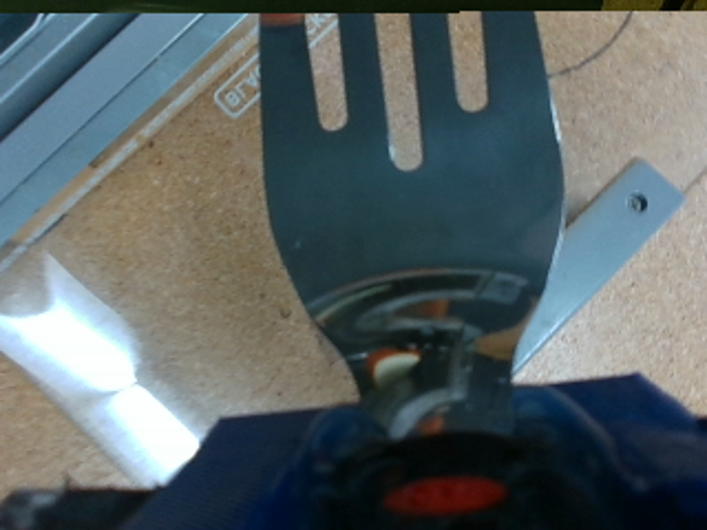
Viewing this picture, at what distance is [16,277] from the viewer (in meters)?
0.292

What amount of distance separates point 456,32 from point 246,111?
101 mm

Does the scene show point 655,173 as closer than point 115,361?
Yes

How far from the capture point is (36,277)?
292 millimetres

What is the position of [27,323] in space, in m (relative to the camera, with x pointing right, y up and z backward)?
(-0.144, -0.026, -0.291)

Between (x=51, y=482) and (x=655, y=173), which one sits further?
(x=51, y=482)

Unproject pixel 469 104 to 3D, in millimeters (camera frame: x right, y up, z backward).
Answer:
(47, 71, -303)

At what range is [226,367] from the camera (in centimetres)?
29.1

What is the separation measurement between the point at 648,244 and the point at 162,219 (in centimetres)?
21.4

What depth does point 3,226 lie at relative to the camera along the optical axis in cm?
24.0

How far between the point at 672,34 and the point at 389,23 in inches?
5.03

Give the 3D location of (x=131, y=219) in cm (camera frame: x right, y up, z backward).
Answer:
(-10.2, 1.9, -29.5)

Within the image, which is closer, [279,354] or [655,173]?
[655,173]

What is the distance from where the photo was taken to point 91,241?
0.294 metres

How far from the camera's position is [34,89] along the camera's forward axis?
21.3 cm

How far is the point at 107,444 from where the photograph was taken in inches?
11.31

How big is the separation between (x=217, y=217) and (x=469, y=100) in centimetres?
12.3

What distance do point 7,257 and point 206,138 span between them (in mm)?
98

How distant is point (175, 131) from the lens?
29.9 cm

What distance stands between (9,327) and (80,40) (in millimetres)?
140

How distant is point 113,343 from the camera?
29.1cm
